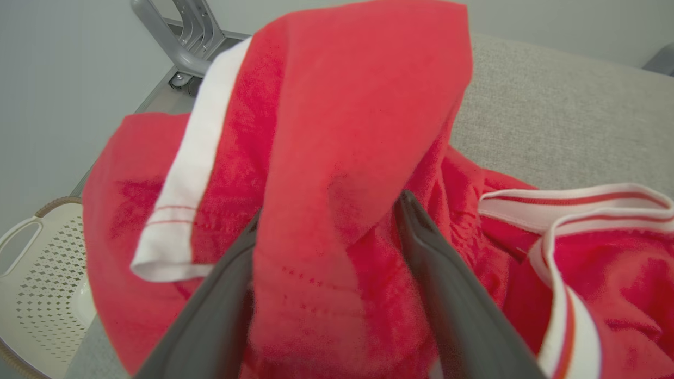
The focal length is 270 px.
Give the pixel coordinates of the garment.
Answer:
(339, 105)

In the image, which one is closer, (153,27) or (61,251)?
(61,251)

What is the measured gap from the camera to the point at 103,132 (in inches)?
20.97

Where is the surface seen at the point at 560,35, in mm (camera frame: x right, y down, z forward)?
(385, -265, 438)

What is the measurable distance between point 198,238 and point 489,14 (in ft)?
1.90

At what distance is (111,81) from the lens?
1.693 ft

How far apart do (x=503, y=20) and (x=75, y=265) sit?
3.060 ft

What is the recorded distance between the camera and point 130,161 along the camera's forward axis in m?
0.10

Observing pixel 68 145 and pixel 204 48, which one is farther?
pixel 204 48

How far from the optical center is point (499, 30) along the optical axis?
1.530 ft

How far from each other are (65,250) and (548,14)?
0.96 m

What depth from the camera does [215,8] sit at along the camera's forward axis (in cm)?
64.9

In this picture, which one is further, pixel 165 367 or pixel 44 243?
pixel 44 243

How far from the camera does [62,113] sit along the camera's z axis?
1.494 feet

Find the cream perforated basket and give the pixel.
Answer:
(34, 279)

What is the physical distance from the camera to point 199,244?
87 millimetres

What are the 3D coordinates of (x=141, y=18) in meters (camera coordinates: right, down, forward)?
(-0.412, -0.361, 0.526)

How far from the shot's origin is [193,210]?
3.43 inches

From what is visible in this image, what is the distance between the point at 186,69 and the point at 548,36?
30.07 inches
